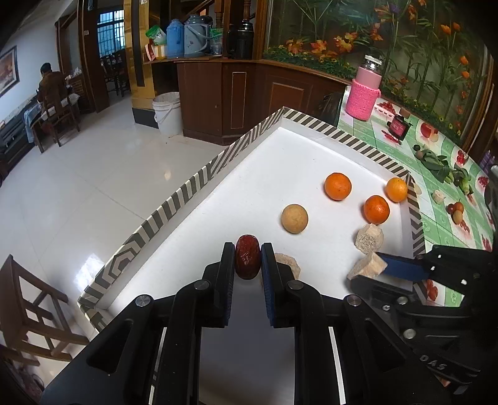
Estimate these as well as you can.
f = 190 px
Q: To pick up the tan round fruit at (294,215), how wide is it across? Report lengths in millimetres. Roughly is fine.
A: 23
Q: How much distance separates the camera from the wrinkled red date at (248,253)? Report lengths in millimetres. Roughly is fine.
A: 112
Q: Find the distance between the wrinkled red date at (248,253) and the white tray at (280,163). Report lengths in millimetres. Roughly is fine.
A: 142
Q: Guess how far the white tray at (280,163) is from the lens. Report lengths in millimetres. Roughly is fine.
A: 224
